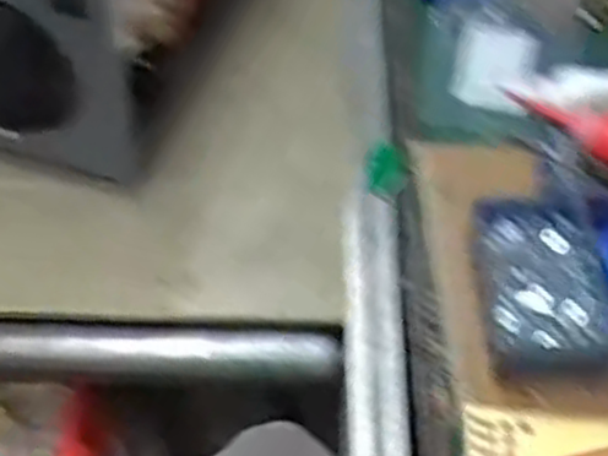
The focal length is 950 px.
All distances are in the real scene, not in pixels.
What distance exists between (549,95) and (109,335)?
44.0 cm

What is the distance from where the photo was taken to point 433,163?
850mm

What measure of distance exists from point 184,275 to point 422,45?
0.345 meters

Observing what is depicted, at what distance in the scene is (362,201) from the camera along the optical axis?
2.821 feet

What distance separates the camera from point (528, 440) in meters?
0.680

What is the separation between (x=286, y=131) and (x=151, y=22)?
0.586ft

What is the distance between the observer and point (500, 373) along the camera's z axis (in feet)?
2.356

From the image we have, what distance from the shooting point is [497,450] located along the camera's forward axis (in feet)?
2.219

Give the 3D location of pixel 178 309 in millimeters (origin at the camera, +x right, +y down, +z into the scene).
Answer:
(-104, 67, 782)

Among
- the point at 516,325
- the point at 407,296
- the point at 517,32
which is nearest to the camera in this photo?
the point at 516,325

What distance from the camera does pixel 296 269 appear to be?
32.13 inches

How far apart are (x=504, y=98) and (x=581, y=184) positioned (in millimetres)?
112

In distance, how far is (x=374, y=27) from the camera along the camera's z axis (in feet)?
3.274

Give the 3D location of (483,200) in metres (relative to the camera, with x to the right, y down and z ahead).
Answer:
(0.146, -0.022, 0.779)

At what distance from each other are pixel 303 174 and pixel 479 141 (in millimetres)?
166

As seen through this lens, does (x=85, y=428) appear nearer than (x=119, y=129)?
No

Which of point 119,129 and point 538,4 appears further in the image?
point 538,4

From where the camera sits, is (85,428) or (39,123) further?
(85,428)

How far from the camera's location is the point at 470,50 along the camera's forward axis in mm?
995

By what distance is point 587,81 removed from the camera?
0.850 m

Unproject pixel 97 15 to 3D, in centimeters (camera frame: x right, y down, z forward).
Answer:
(-14.6, -15.0, 67.3)

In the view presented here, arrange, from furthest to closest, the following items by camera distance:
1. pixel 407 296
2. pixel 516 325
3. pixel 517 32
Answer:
pixel 517 32
pixel 407 296
pixel 516 325

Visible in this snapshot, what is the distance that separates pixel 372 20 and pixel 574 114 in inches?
10.40
